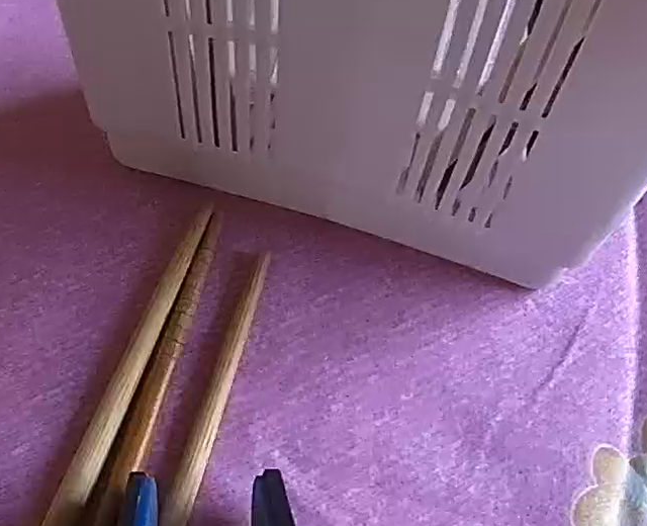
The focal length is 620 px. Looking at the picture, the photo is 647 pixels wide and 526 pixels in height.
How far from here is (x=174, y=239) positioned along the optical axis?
0.160m

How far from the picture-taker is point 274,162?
0.151 metres

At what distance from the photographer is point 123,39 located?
128 mm

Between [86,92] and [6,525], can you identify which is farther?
[86,92]

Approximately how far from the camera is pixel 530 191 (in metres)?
0.132

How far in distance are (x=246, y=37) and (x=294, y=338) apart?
0.230 ft

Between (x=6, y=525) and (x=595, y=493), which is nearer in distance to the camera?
(x=6, y=525)

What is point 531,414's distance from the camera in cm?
14.6

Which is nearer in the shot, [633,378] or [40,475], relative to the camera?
[40,475]

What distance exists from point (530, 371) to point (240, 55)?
0.102 m

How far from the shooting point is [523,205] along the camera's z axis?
13.7 cm

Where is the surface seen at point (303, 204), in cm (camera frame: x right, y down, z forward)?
(-0.5, -1.5, 16.2)

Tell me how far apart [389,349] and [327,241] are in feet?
0.110

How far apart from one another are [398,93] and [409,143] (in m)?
0.014

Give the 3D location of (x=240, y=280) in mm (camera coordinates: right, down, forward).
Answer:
(-21, 4, 155)

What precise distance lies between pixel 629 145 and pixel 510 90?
0.087ft

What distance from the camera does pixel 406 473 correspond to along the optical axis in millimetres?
135

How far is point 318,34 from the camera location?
11.4cm

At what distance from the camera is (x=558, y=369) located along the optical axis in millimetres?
153

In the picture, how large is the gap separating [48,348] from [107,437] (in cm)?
2.9

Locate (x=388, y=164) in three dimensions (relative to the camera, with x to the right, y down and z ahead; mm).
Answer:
(15, -22, 140)
